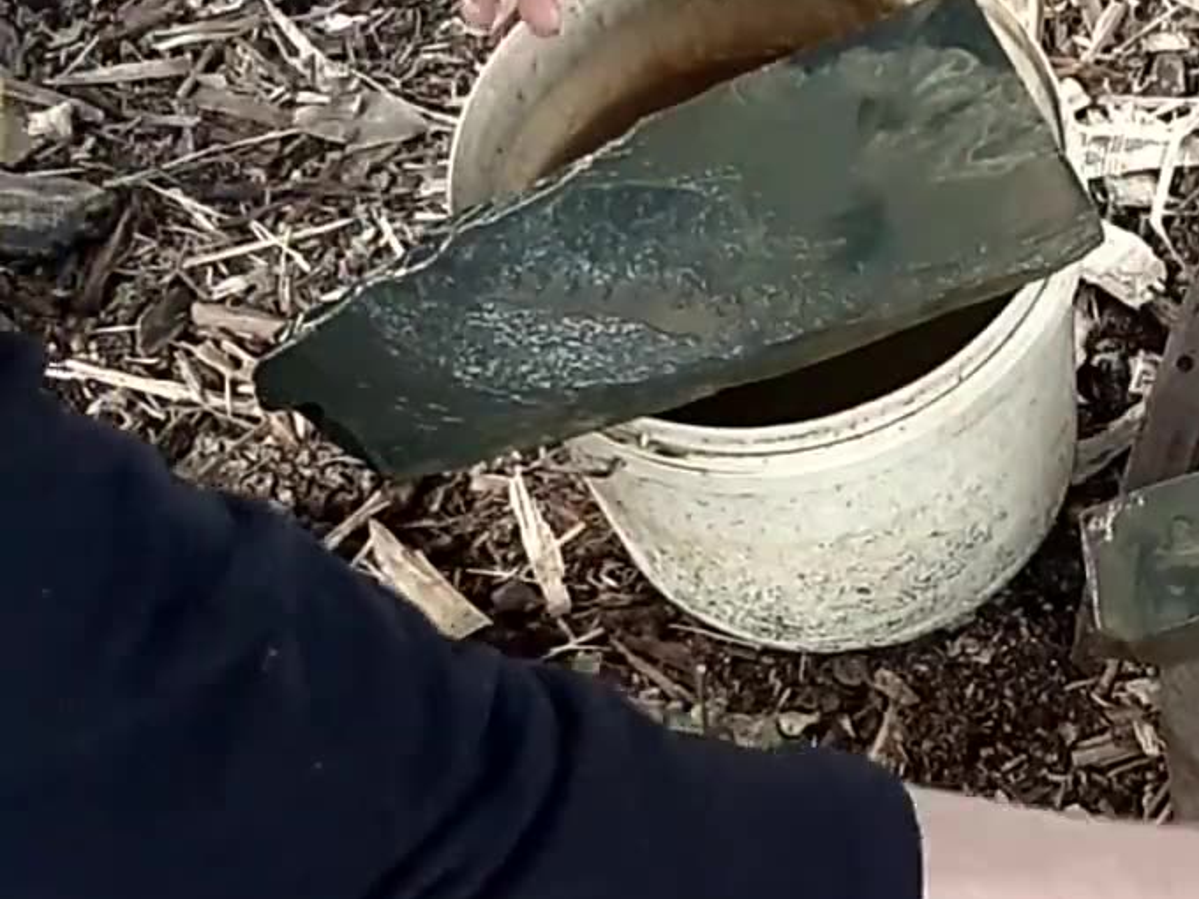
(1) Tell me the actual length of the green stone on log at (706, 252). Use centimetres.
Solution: 34.3 centimetres
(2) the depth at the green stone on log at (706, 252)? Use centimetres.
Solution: 178.4 centimetres
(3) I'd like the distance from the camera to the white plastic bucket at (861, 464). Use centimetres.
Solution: 179.0 centimetres
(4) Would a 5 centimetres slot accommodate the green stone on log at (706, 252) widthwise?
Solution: no
